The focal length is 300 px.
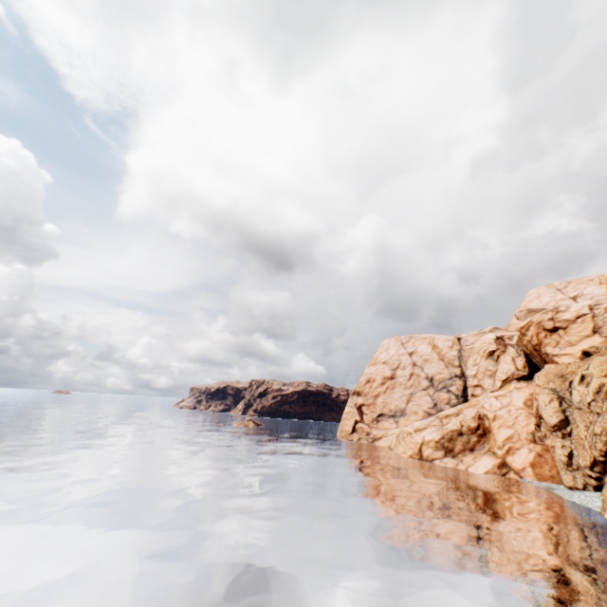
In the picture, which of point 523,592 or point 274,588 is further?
point 523,592

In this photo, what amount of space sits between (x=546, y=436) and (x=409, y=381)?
41.7 metres

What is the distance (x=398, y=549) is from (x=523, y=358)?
49558mm

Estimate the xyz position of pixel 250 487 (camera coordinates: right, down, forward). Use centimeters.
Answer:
(-478, 1666, 2755)

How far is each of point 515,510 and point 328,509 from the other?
1644 centimetres

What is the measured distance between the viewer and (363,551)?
16922mm

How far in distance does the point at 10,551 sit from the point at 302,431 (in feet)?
230

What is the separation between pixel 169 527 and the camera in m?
18.2

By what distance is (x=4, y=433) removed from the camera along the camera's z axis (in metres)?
46.5

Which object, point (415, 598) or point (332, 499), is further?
point (332, 499)

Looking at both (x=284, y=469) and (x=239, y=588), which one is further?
(x=284, y=469)

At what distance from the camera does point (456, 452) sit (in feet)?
148

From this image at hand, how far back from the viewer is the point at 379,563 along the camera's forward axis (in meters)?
15.7

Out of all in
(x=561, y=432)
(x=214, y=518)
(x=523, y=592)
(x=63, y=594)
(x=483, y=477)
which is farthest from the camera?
(x=483, y=477)

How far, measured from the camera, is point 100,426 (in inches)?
2469

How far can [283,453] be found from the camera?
45094 millimetres

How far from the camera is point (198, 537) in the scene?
56.7 feet

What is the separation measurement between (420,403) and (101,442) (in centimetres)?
6326

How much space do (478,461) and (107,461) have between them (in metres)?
47.0

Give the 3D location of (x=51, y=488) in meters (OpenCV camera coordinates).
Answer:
(-19.65, 14.47, 23.69)

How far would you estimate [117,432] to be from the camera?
56531 mm

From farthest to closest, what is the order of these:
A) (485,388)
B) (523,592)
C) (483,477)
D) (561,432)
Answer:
(485,388) > (483,477) > (561,432) > (523,592)

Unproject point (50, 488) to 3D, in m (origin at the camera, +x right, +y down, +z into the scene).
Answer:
(-19.71, 14.46, 23.67)
